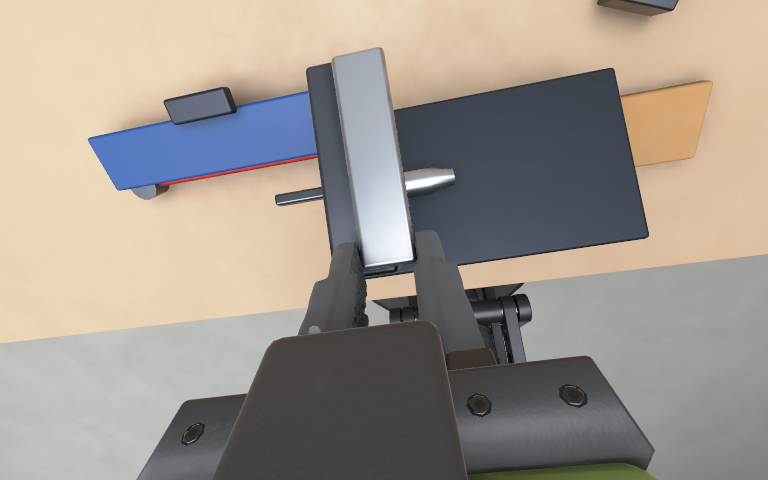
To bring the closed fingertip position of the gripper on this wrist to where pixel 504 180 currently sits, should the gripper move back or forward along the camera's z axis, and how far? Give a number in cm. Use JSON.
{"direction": "forward", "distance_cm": 7.8}

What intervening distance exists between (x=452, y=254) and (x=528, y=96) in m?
0.133

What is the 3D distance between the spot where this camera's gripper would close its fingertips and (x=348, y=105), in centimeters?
8.1

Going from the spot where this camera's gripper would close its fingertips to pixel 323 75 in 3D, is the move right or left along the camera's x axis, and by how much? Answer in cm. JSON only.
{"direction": "left", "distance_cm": 3.6}

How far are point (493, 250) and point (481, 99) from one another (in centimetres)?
11.6

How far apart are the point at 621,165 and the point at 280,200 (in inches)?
9.68

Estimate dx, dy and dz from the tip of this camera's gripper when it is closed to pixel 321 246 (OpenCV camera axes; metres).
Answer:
(-0.081, -0.002, 0.232)

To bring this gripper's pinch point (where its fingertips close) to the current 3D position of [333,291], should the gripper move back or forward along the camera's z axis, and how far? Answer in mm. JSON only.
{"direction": "back", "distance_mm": 39}

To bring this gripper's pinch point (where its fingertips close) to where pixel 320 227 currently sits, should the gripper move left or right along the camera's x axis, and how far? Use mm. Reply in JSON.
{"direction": "left", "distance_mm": 79}

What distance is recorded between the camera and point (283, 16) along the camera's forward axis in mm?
283

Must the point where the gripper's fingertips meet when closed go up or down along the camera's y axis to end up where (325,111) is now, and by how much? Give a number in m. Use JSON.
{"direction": "up", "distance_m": 0.080}

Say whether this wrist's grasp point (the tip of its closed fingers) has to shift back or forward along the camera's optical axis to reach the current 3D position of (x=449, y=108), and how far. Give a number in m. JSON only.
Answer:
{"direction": "forward", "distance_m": 0.086}

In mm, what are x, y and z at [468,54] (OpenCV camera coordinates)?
(78, -170, 288)

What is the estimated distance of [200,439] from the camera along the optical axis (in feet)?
0.218

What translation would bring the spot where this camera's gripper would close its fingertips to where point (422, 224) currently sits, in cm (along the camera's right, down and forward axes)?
(2.7, -2.2, 8.3)

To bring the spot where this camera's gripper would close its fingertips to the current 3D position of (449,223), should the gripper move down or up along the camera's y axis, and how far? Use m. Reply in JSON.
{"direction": "up", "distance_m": 0.023}

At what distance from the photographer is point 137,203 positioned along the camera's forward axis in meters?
0.377

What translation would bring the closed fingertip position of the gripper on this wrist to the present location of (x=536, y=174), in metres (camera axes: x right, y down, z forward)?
(0.111, -0.059, 0.076)

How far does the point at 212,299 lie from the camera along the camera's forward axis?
1.440ft

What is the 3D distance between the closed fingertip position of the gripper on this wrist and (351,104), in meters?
0.081
